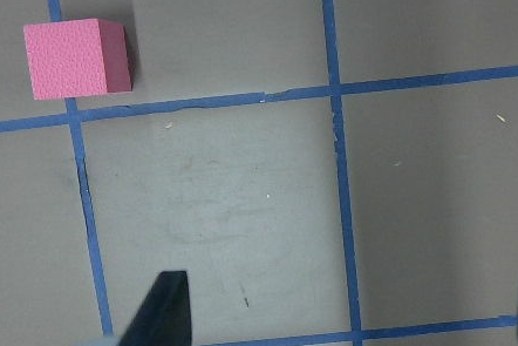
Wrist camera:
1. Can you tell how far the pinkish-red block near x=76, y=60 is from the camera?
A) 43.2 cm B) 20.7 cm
A
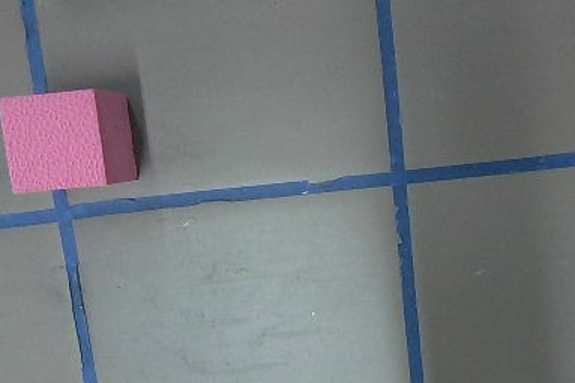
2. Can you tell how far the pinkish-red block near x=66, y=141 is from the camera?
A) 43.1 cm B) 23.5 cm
A
